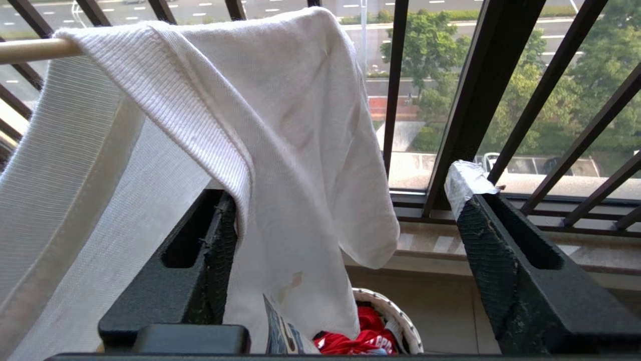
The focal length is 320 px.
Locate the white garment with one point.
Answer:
(280, 125)

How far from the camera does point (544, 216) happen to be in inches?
36.47

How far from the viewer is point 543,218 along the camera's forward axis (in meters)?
0.92

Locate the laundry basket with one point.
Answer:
(396,314)

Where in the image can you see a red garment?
(360, 336)
